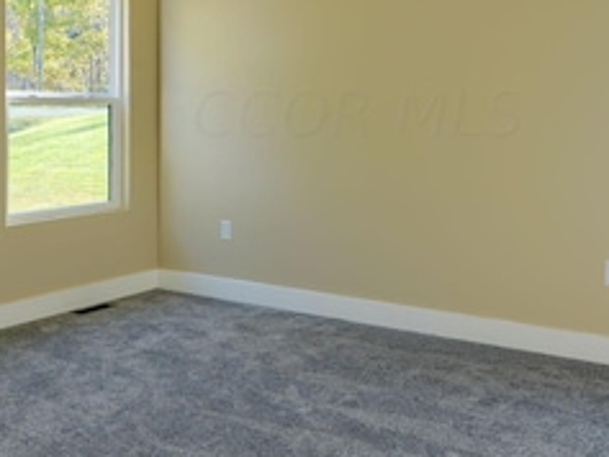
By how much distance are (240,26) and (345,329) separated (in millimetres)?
1968

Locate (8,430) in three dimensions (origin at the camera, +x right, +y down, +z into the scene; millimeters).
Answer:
(-1079, 715, 2940)

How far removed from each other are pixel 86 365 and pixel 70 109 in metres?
1.70

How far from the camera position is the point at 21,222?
4.31 m

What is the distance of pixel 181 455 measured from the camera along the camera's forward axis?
2712 mm

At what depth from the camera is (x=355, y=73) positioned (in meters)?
4.08

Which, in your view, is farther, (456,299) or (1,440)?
(456,299)

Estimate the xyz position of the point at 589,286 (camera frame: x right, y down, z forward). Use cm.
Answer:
(137, 26, 346)

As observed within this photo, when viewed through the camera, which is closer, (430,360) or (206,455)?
(206,455)

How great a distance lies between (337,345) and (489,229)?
0.98 m

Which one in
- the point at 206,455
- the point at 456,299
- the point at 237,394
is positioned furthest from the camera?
the point at 456,299

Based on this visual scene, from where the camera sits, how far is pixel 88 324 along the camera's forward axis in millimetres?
4271

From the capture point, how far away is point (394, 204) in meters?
4.06

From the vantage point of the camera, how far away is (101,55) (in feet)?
15.4

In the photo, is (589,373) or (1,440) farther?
(589,373)

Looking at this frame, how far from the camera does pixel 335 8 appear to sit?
4087mm

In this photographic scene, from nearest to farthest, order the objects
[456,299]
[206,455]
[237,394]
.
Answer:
[206,455], [237,394], [456,299]

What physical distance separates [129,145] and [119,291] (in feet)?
3.09

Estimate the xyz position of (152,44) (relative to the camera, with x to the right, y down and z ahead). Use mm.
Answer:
(-1015, -1264, 4870)

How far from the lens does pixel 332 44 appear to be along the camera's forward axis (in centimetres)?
414

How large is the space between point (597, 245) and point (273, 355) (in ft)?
5.42

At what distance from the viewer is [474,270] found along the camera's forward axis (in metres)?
3.82

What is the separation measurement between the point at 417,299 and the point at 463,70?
4.17ft
